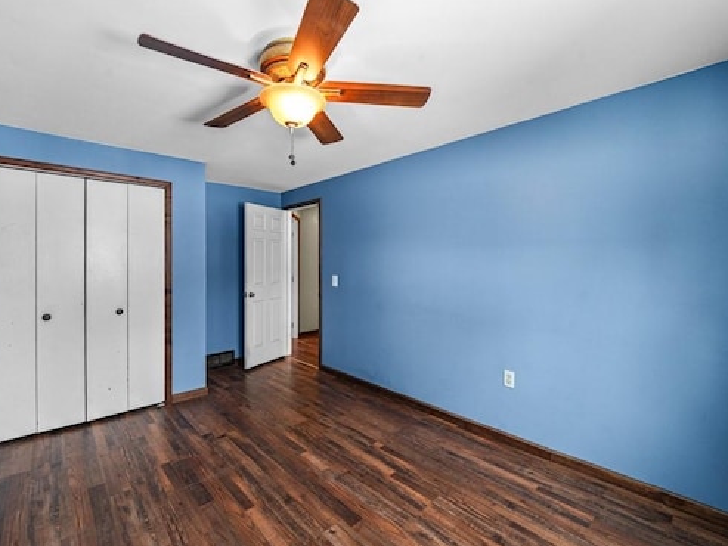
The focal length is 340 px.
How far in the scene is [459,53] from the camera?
1698 millimetres

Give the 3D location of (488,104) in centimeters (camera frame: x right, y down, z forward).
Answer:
(76, -106, 225)

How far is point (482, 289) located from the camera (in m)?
2.76

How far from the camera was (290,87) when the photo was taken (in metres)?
1.39

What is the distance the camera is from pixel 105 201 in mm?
2638

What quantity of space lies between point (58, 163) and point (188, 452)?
2399 mm

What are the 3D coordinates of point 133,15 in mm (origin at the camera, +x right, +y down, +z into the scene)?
(-947, -1049, 1315)

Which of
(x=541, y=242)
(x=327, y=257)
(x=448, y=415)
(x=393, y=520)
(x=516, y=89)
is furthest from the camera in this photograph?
(x=327, y=257)

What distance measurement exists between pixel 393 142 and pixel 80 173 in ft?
8.35

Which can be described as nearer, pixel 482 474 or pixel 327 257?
pixel 482 474

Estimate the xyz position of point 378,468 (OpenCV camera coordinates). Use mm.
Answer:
(77, 1259, 2189)

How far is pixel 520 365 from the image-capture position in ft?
8.36

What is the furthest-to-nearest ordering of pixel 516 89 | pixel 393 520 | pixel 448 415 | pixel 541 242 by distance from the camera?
pixel 448 415
pixel 541 242
pixel 516 89
pixel 393 520

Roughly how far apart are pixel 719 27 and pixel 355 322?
3.11 m

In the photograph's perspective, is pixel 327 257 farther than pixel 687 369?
Yes

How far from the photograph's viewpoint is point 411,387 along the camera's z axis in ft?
10.5

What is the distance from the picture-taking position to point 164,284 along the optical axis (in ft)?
9.79

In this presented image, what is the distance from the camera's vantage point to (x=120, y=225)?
2722 millimetres

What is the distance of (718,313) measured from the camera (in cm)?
191

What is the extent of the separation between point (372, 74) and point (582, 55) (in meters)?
1.00

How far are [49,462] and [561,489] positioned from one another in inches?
127

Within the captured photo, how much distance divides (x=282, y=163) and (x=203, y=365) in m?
2.17
